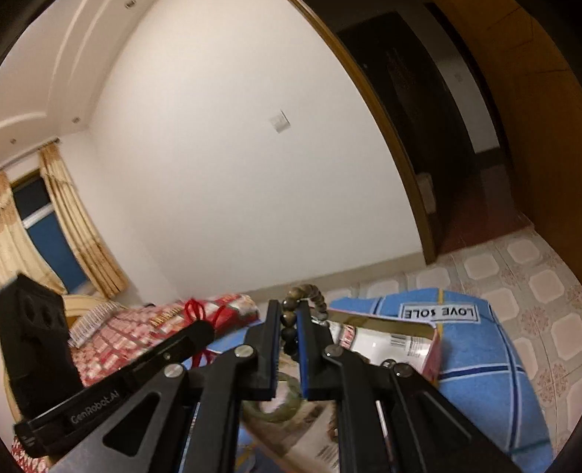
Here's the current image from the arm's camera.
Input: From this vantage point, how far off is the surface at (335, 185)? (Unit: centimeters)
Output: Maybe 114 centimeters.
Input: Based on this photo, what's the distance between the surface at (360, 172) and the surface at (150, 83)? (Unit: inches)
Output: Just about 64 inches.
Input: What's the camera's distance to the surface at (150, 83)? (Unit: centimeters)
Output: Approximately 118 centimeters.
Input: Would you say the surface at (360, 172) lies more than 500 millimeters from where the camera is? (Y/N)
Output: Y
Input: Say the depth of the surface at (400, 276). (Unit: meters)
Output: Approximately 1.20 meters.
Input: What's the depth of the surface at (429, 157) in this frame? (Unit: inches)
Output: About 83 inches from the camera.
